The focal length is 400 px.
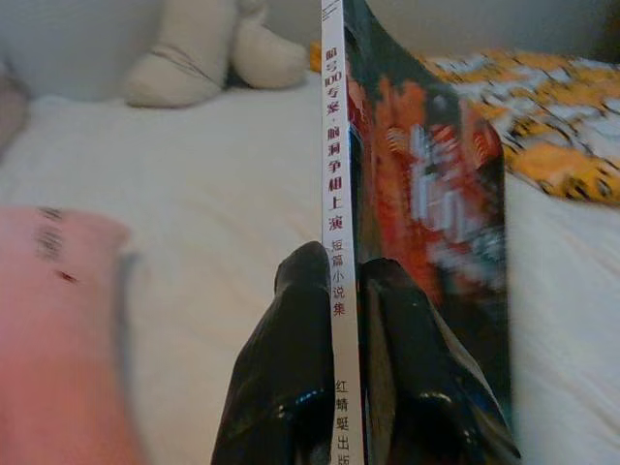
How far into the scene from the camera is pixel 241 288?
16.21 inches

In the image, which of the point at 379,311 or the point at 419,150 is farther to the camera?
the point at 419,150

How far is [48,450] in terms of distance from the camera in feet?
0.64

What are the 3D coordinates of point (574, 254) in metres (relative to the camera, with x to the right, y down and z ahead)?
(0.295, 0.022, 0.444)

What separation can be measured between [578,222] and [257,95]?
71.8 centimetres

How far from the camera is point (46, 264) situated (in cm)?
28.2

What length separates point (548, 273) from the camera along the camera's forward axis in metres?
0.42

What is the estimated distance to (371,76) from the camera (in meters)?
0.13

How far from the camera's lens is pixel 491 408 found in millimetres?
63

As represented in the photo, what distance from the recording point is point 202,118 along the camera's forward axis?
0.83 m

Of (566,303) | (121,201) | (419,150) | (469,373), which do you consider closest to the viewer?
(469,373)

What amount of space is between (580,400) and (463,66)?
101.2 cm

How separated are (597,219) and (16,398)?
0.60m

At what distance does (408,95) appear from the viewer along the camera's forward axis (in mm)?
154

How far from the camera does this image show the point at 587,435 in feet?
0.94

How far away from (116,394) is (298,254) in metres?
0.23

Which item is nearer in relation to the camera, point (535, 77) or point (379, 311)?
point (379, 311)

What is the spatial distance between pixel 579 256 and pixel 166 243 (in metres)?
0.48

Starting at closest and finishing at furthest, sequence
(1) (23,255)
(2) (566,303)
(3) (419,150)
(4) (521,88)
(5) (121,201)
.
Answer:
(3) (419,150), (1) (23,255), (2) (566,303), (5) (121,201), (4) (521,88)

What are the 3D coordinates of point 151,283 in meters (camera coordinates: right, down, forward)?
(-0.172, 0.052, 0.420)

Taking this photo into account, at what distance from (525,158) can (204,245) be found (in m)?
0.49

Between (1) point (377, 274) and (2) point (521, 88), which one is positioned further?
(2) point (521, 88)

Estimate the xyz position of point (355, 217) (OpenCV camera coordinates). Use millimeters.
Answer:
(10, -4, 92)
